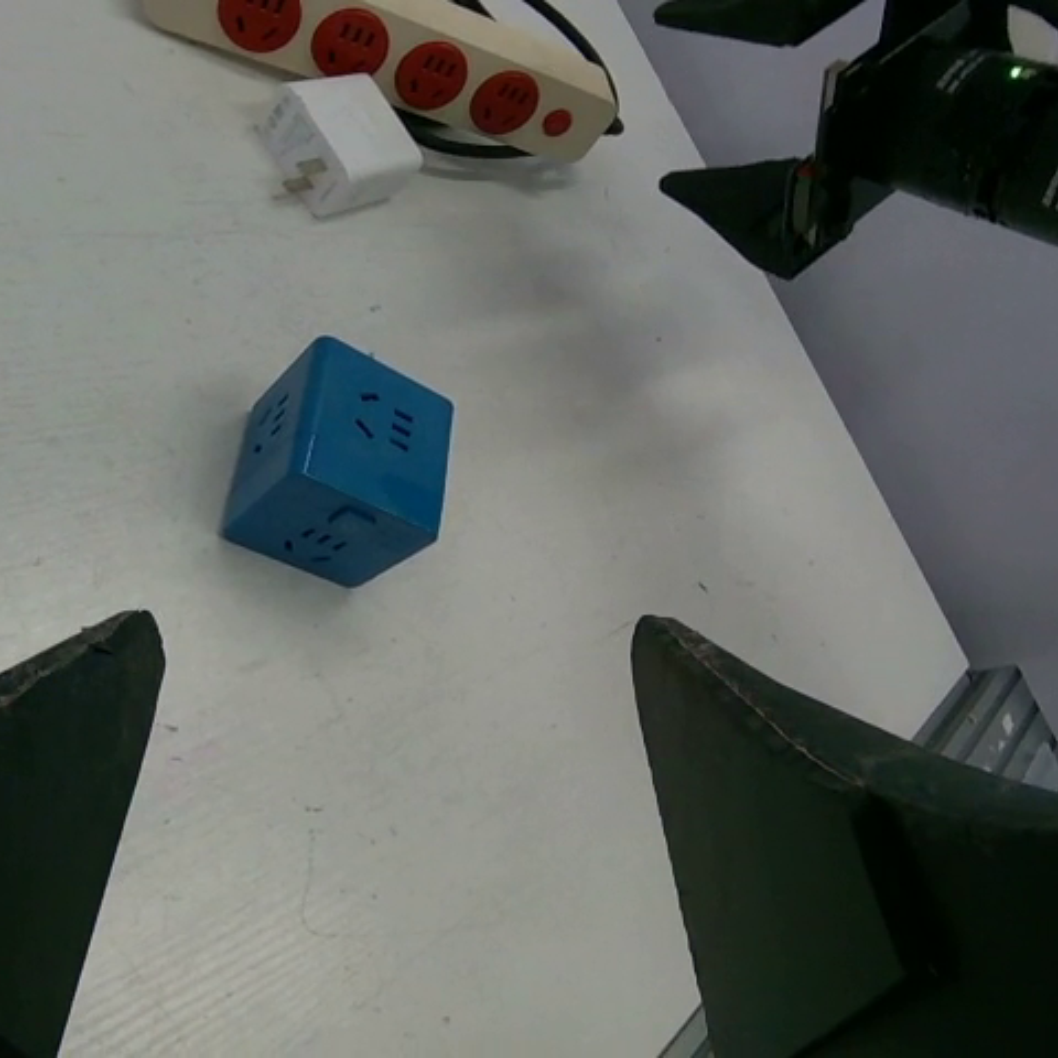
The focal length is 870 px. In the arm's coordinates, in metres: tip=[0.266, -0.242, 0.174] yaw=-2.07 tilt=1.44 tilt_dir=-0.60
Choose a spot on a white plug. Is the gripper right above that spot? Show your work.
White plug: pixel (344, 153)
Where the gripper would land: (100, 799)
Error right in the image ≈ 0.039 m
Error up in the image ≈ 0.277 m
Image right, in the arm's axes = (cos(yaw), sin(yaw)) = (cos(-2.07), sin(-2.07)) = (-0.479, -0.878)
Image up, in the arm's axes = (-sin(yaw), cos(yaw)) = (0.878, -0.479)
Move = error right × image right + error up × image up = 0.039 × (-0.479, -0.878) + 0.277 × (0.878, -0.479) = (0.225, -0.167) m
New position = tip + move = (0.266, -0.242) + (0.225, -0.167) = (0.491, -0.409) m
Length of the move = √(0.225² + (-0.167)²) = 0.280 m
Lined up (within 0.02 m)? 0.280 ≥ 0.02, so no
